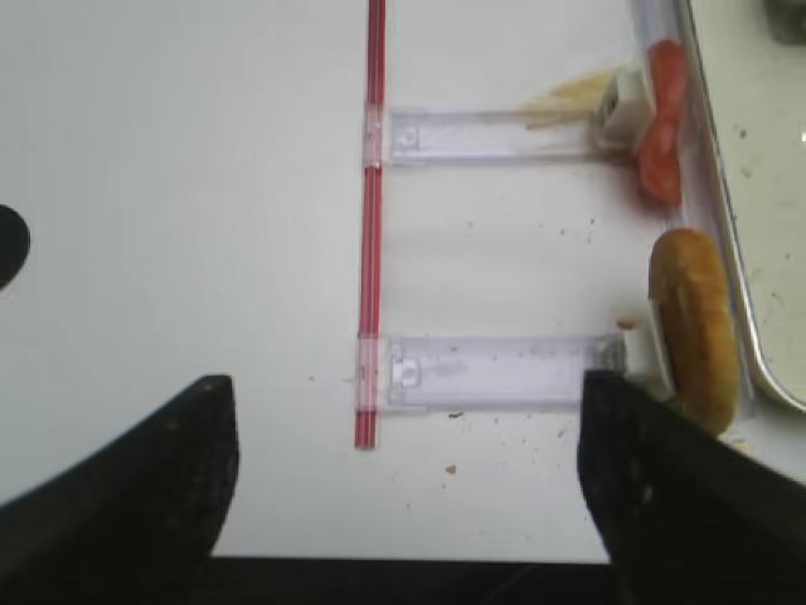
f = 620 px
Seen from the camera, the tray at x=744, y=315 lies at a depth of 31.3 cm.
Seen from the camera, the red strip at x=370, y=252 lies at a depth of 33.9 cm.
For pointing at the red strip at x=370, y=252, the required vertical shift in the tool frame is down.
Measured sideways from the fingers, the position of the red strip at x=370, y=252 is 1.7 cm to the left.
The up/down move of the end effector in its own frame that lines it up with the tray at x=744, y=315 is 6.4 cm down.
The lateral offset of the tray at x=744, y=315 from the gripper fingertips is 17.2 cm to the right.
